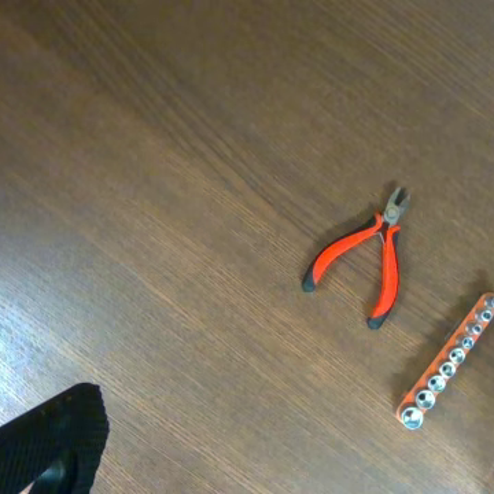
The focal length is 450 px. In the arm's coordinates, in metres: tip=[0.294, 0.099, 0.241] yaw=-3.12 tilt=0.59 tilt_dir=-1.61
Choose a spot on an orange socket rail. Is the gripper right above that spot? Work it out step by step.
Orange socket rail: at (420, 398)
Going straight down, the gripper lands at: (299, 334)
Offset right in the image ≈ 0.091 m
Offset up in the image ≈ -0.046 m
Image right, in the arm's axes = (cos(yaw), sin(yaw)) = (cos(-3.12), sin(-3.12)) = (-1.000, -0.022)
Image up, in the arm's axes = (-sin(yaw), cos(yaw)) = (0.022, -1.000)
Move = offset right × image right + offset up × image up = 0.091 × (-1.000, -0.022) + (-0.046) × (0.022, -1.000) = (-0.092, 0.044) m
New position = tip + move = (0.294, 0.099) + (-0.092, 0.044) = (0.202, 0.143) m
Distance to move = √((-0.092)² + 0.044²) = 0.102 m
Lined up (within 0.02 m)? 0.102 ≥ 0.02, so no
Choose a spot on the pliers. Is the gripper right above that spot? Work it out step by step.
Pliers: at (382, 225)
Going straight down, the gripper lands at: (299, 334)
Offset right in the image ≈ 0.064 m
Offset up in the image ≈ 0.085 m
Image right, in the arm's axes = (cos(yaw), sin(yaw)) = (cos(-3.12), sin(-3.12)) = (-1.000, -0.022)
Image up, in the arm's axes = (-sin(yaw), cos(yaw)) = (0.022, -1.000)
Move = offset right × image right + offset up × image up = 0.064 × (-1.000, -0.022) + 0.085 × (0.022, -1.000) = (-0.062, -0.086) m
New position = tip + move = (0.294, 0.099) + (-0.062, -0.086) = (0.232, 0.013) m
Distance to move = √((-0.062)² + (-0.086)²) = 0.106 m
Lined up (within 0.02 m)? 0.106 ≥ 0.02, so no
